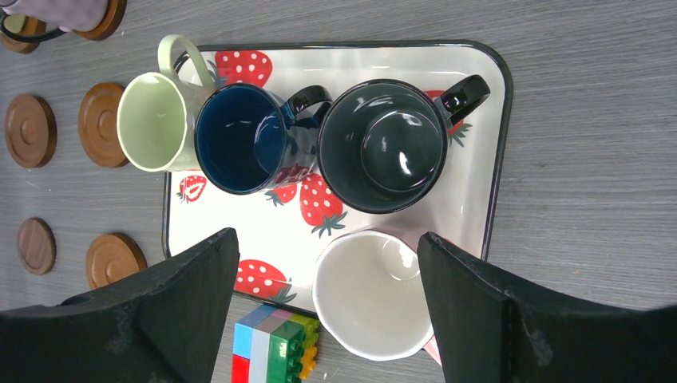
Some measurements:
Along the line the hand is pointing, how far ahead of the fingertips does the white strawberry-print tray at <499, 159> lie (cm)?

11.4 cm

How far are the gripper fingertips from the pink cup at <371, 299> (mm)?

122 mm

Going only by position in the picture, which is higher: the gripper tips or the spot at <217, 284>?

the gripper tips

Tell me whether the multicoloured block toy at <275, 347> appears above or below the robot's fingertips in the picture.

below

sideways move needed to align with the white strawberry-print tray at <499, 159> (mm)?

134 mm to the right

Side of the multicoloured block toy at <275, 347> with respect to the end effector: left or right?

left

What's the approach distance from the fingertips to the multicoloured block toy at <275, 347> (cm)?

1.2 cm

